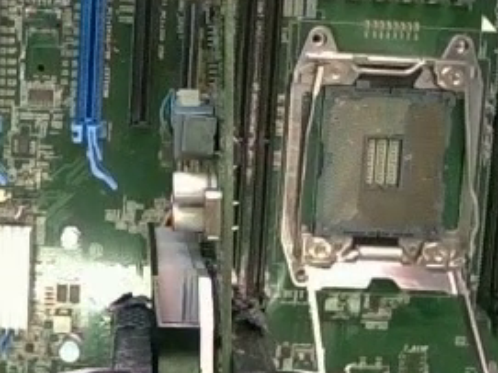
Cropping away the lower part of the picture bit by bit, which of the empty processor socket or the gpu is the last to remain?
(A) the empty processor socket
(B) the gpu
Answer: A
In top-left-origin pixel coordinates, would checking whether the y of the gpu exceeds the y of the empty processor socket return true?
(A) no
(B) yes
Answer: B
If the gpu started tipping sideways toward the empty processor socket, which side of the gpu, left or right as the camera sees it, would need a brace?
(A) left
(B) right
Answer: B
When painting this scene from back to front, would the empty processor socket be painted before the gpu?
(A) yes
(B) no
Answer: A
If this photo were printed across a two-page spread, which page would the empty processor socket be on, right or left?
(A) left
(B) right
Answer: B
If the gpu and the empty processor socket swapped places, would the gpu look smaller to the camera afterward?
(A) yes
(B) no
Answer: A
